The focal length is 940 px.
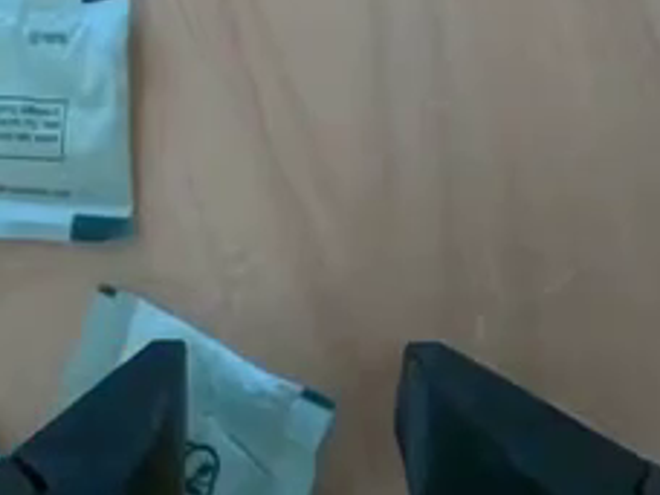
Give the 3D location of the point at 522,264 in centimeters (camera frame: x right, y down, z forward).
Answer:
(2.0, 0.2, 10.5)

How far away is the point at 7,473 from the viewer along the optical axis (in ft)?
0.227

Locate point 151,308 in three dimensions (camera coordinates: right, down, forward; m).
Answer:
(-0.022, 0.007, 0.111)

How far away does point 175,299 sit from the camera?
0.111 meters

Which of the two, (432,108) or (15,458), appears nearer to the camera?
(15,458)

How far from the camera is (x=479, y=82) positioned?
0.346 ft

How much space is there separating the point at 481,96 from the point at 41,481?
0.206ft

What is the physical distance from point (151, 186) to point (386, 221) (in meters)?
0.028

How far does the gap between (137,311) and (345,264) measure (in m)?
0.026

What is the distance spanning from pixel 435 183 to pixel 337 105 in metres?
0.014

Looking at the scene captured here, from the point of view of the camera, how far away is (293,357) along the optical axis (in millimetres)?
109

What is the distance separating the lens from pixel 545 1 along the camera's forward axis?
10.4 cm

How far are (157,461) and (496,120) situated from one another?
5.2 centimetres

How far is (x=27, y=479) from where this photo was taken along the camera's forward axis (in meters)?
0.069

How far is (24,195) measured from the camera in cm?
11.2

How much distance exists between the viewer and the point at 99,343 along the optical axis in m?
0.112

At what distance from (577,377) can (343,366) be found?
2.5cm

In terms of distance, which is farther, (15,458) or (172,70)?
(172,70)

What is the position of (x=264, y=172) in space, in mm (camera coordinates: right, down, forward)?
(-8, -9, 109)

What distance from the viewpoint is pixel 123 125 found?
110 millimetres
